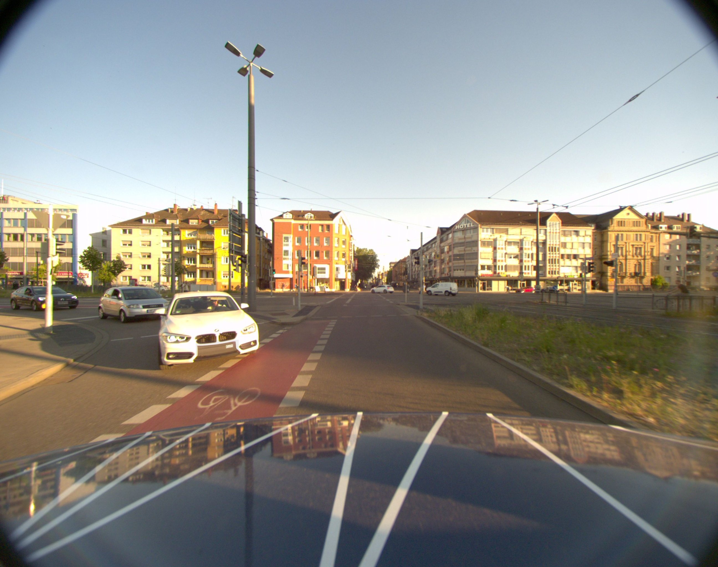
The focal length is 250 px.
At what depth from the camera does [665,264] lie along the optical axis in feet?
218

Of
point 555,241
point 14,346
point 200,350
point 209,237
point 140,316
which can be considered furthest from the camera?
point 555,241

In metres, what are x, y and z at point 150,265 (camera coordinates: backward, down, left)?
(-62.98, -5.07, 52.43)

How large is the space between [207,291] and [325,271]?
33.8 meters

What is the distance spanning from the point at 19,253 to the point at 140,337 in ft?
283

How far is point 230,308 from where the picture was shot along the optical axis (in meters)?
6.31

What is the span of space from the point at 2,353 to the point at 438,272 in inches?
3130

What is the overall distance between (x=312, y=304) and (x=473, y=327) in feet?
44.7

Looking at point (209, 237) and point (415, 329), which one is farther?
point (209, 237)

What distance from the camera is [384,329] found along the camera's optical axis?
8.80 metres

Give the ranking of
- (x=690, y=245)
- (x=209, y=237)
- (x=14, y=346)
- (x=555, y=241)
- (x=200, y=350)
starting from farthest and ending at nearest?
(x=690, y=245), (x=555, y=241), (x=209, y=237), (x=14, y=346), (x=200, y=350)

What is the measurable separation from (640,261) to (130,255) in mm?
125926

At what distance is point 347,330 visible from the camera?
9.02 m

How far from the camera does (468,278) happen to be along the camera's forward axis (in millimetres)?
63309

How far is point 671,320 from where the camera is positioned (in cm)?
1153

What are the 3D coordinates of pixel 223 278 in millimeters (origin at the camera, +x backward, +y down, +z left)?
(-57676, -1814, 31425)

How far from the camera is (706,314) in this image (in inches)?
475

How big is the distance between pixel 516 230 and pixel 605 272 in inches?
1054

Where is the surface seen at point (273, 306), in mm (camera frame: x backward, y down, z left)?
(-18050, 1461, 6238)

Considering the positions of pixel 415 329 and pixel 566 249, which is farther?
pixel 566 249

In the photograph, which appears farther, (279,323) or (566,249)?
(566,249)

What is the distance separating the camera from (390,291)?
42.1 metres

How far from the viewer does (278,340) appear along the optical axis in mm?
7552
